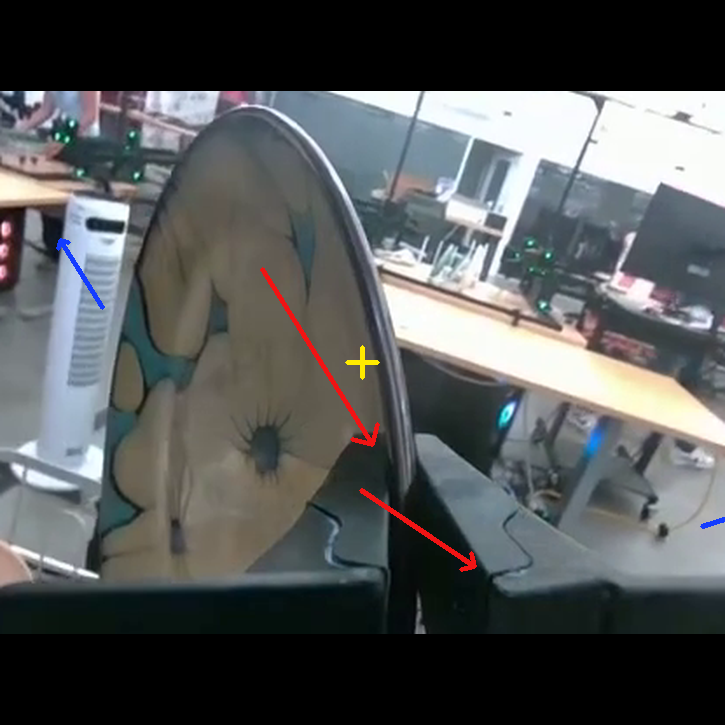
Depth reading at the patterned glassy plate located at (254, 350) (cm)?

16.1 centimeters

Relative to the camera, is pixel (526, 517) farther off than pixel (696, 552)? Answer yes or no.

no

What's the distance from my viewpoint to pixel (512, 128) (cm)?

298.3 centimeters

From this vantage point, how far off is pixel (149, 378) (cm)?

19.9 centimeters

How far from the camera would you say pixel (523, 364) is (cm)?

183.2 centimeters

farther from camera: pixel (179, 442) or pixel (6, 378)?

pixel (6, 378)

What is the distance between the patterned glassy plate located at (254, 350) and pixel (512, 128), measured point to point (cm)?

318.7 centimeters

